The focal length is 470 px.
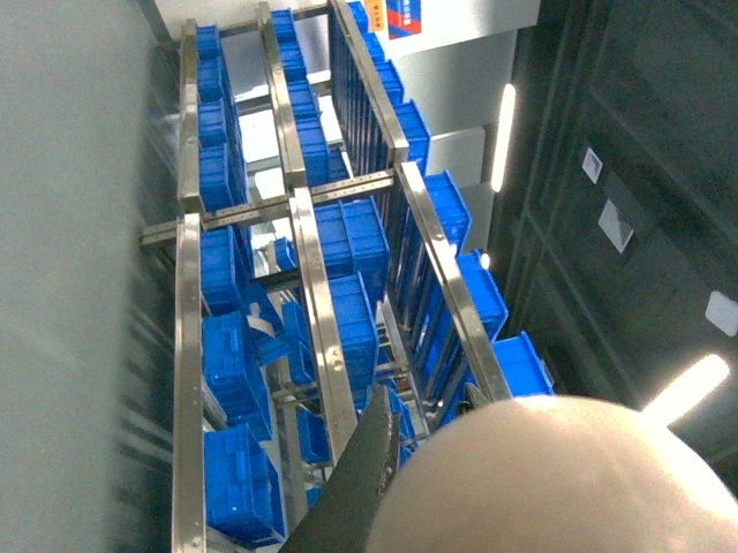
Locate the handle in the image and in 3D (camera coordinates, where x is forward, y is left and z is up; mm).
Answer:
[554,485], at (66, -25, -28)

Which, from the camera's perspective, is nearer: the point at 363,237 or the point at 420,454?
the point at 420,454

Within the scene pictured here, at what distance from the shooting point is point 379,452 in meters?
0.09

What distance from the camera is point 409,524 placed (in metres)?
0.07

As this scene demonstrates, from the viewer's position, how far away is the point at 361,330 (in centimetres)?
190.4

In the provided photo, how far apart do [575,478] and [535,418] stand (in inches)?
0.51

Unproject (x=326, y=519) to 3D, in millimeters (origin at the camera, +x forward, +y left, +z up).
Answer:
(73, 9, -37)

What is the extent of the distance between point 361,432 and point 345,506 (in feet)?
0.06

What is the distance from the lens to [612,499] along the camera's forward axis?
0.06 metres

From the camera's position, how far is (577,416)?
0.249 ft

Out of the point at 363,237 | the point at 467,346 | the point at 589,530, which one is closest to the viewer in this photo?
the point at 589,530

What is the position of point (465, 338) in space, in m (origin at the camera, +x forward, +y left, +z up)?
(1.803, -0.324, -0.200)

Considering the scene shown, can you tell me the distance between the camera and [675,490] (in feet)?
0.21

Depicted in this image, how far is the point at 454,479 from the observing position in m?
0.07

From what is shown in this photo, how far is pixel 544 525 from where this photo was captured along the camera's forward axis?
6.2 cm

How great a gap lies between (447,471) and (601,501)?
0.073 feet

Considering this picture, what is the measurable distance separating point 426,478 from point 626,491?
2.9 centimetres
